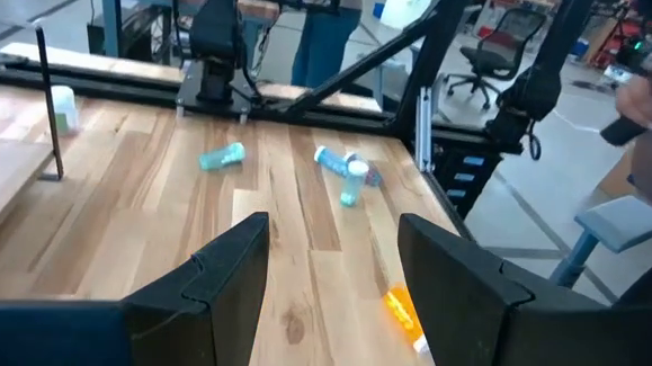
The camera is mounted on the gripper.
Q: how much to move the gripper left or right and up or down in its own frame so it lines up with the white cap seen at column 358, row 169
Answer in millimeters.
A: right: 56 mm, then down: 111 mm
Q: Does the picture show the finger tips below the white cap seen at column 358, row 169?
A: yes
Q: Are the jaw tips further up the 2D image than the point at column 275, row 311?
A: yes
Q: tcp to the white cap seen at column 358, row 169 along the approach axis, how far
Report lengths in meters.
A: 0.354 m
